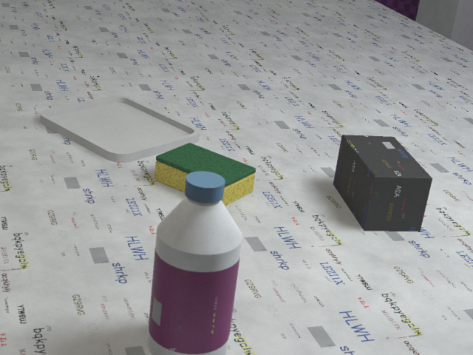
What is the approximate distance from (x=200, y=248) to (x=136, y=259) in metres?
0.203

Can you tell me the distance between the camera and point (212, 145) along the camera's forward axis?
3.596 ft

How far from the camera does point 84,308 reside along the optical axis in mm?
721

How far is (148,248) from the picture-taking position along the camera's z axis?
0.829 metres

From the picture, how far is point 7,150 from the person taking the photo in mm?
1005

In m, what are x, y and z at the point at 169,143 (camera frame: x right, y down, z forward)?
(-0.086, -0.044, 1.057)

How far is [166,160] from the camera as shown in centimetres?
95.5

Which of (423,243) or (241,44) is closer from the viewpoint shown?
(423,243)

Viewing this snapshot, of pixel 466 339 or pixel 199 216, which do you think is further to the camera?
pixel 466 339

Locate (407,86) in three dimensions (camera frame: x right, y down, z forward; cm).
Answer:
(30.1, -16.1, 144.9)

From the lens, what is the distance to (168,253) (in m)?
0.625

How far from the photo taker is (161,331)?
25.77 inches

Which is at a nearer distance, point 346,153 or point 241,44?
point 346,153

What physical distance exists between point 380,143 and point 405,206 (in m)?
0.103

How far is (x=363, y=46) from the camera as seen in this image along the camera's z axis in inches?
65.77

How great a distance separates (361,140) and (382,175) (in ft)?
0.326

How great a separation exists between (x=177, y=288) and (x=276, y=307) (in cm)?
15.4
